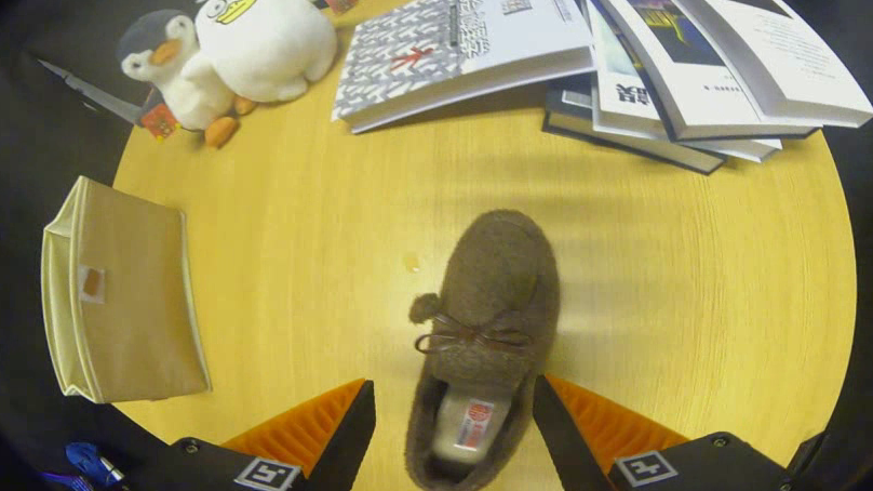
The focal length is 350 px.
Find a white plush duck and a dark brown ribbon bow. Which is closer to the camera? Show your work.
White plush duck: pixel (266, 35), depth ≈ 27.0 cm
Dark brown ribbon bow: pixel (454, 335), depth ≈ 21.7 cm
Depths: 21.7 < 27.0
Closer to the camera: dark brown ribbon bow
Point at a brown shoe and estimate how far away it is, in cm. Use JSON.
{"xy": [492, 310], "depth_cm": 21.4}
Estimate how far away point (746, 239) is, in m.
0.232
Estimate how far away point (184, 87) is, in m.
0.290
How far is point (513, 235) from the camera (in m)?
0.227
